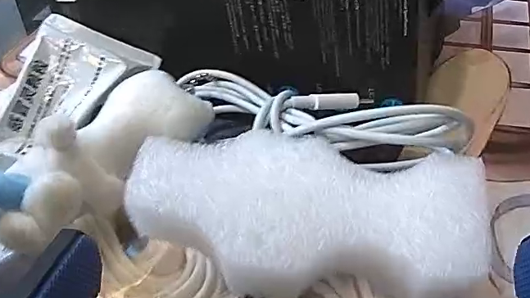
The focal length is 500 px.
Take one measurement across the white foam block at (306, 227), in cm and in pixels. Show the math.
Real size ≈ 4.0 cm
Endpoints: (298, 295), (318, 139)
Apparent size = sqrt((318 - 298)^2 + (295 - 139)^2) = 157 px
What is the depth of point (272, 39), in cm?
19.3
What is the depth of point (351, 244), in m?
0.112
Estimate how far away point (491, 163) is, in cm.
18.9
